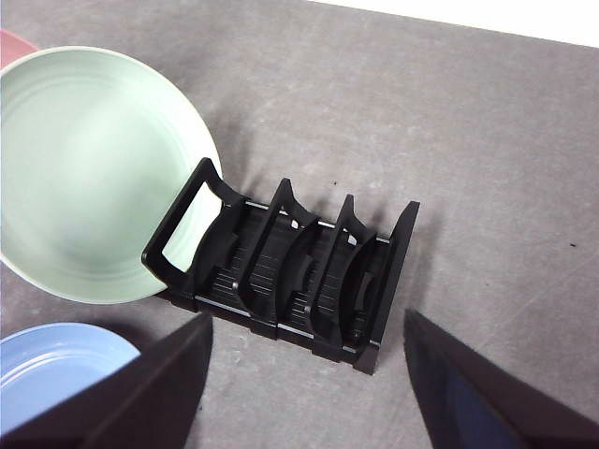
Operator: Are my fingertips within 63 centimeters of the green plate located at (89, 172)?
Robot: Yes.
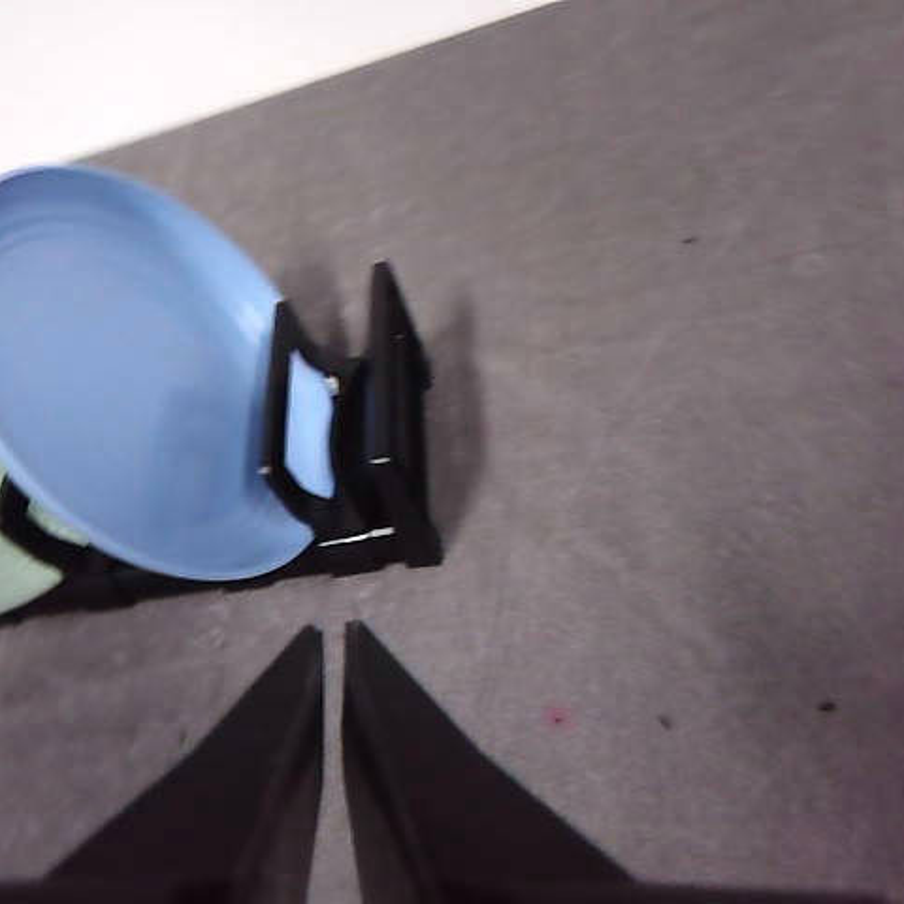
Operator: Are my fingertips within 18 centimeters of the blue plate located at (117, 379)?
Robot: No.
